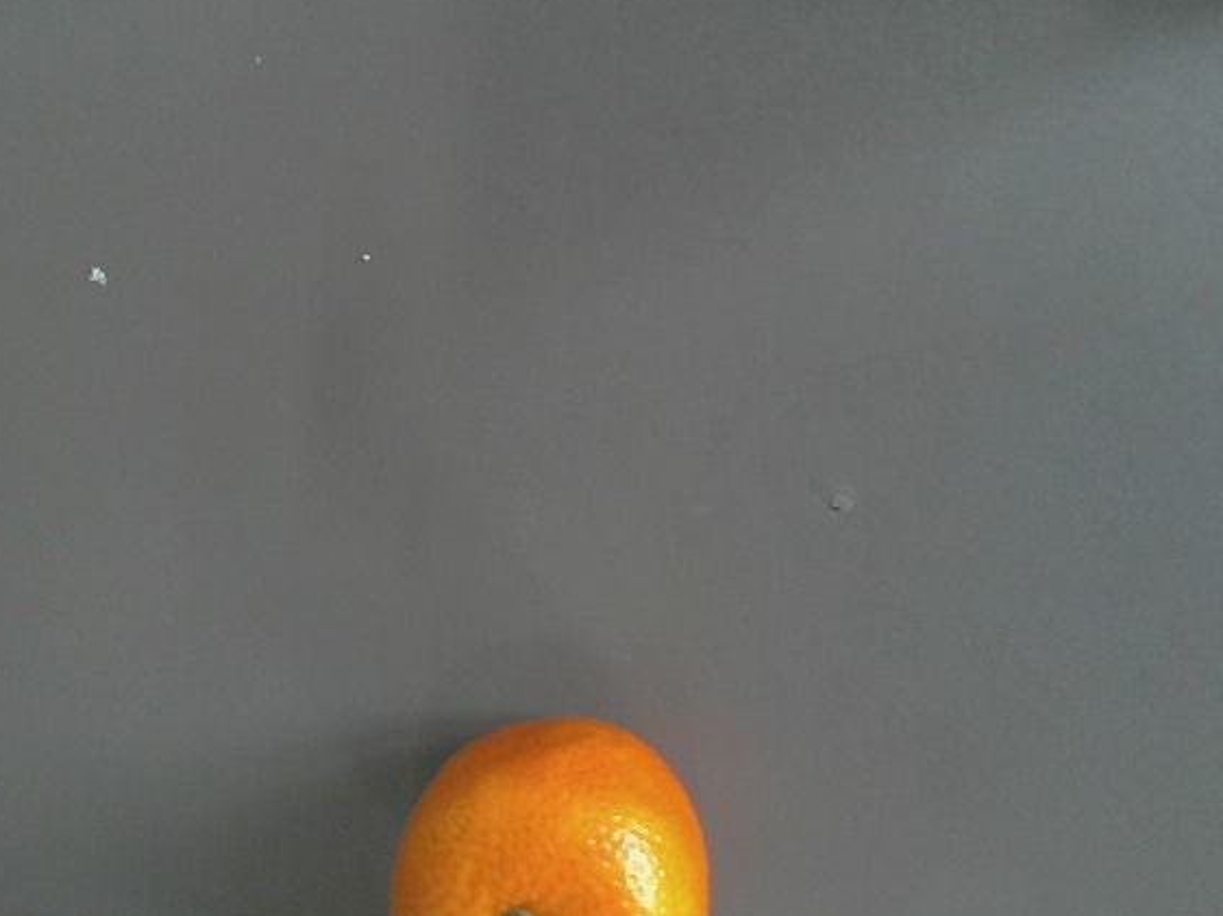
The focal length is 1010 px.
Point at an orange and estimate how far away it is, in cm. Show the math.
Pixel: (553, 832)
Edges: (405, 830), (699, 830)
Size in the image = 699 − 405 = 294 px
Real size ≈ 6.6 cm
Depth = focal length × real size / size in the image = 1010 × 6.6 / 294 = 22.7 cm
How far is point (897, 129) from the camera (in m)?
0.254
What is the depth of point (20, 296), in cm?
30.7
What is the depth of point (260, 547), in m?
0.284
